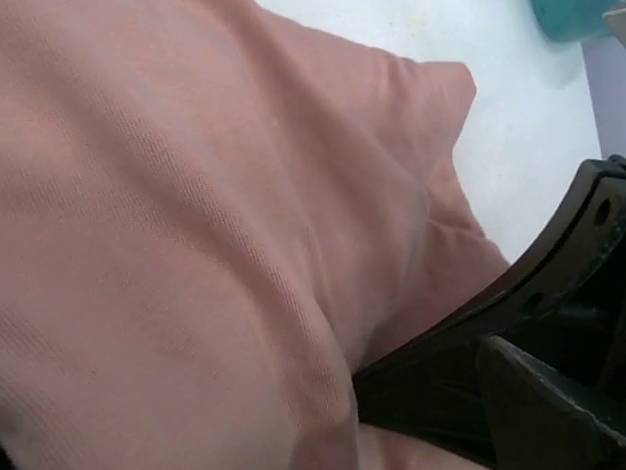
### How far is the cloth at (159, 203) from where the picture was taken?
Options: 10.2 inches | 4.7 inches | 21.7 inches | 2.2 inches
4.7 inches

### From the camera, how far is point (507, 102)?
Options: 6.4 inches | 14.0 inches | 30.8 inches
14.0 inches

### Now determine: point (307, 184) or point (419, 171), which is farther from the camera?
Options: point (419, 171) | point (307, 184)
point (419, 171)

